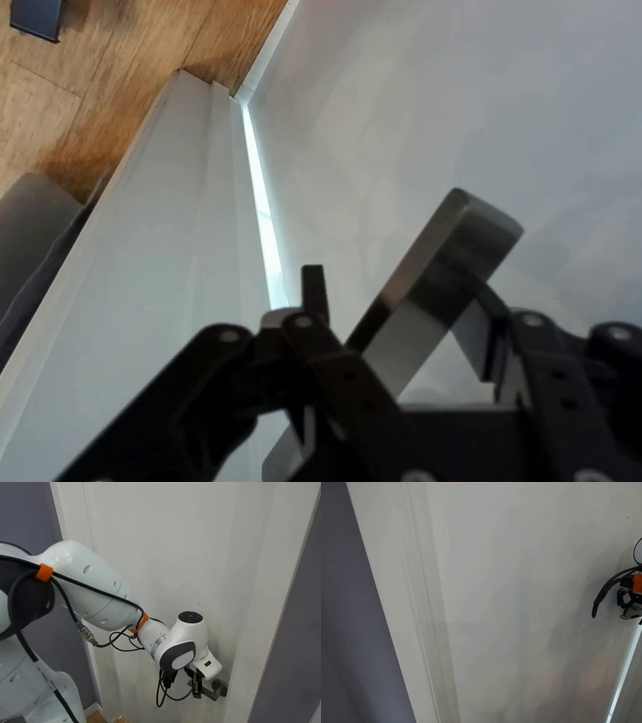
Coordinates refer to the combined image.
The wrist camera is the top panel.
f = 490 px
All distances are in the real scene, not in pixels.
[INFO] line length the spot at pixel (x=555, y=376) to the spot at pixel (x=159, y=405): 7.7 cm.
[INFO] depth reading for the spot at pixel (x=479, y=149): 26.6 cm.
[INFO] sensor-to-spot at pixel (x=161, y=23) distance: 96.1 cm.
[INFO] the spot at pixel (x=603, y=49) depth: 21.6 cm.
[INFO] estimated 3D distance, the spot at pixel (x=603, y=49) to the spot at pixel (x=161, y=23): 93.1 cm.
[INFO] the spot at pixel (x=598, y=432) distance from viewpoint: 8.1 cm.
[INFO] the spot at pixel (x=598, y=432) to the spot at pixel (x=479, y=149) straight line: 20.5 cm.
